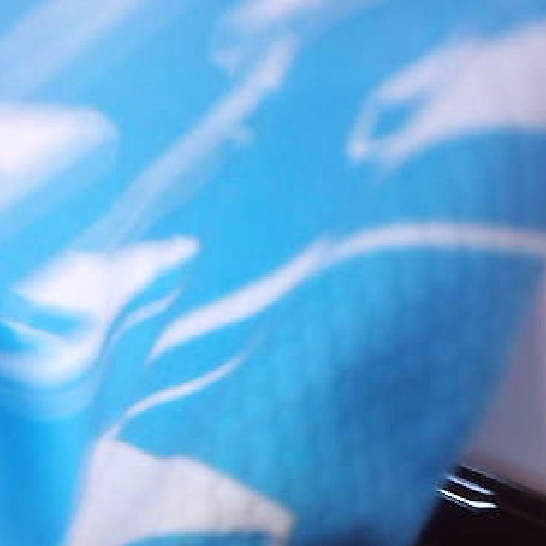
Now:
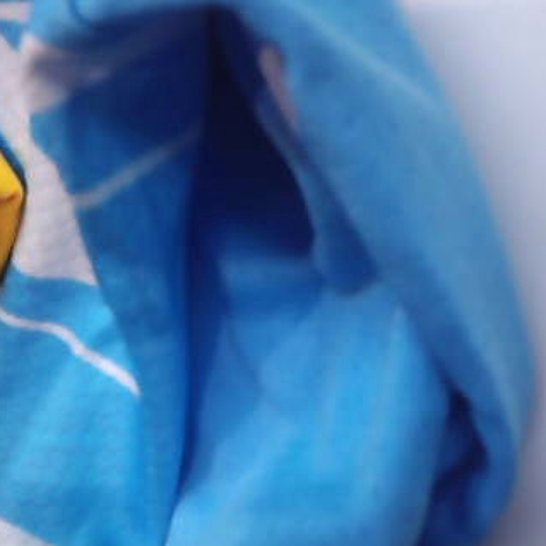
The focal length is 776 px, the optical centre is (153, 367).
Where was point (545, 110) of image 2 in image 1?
out of view
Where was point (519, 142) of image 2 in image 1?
out of view
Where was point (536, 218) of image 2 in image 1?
out of view
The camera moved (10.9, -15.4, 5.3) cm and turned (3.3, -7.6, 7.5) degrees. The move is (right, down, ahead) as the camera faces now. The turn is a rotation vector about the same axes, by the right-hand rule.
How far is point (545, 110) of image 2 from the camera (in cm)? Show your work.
Match in image 1: out of view, so can't triangulate
Depth ≈ 8.8 cm
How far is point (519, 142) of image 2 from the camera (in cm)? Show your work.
Match in image 1: out of view, so can't triangulate
Depth ≈ 9.0 cm
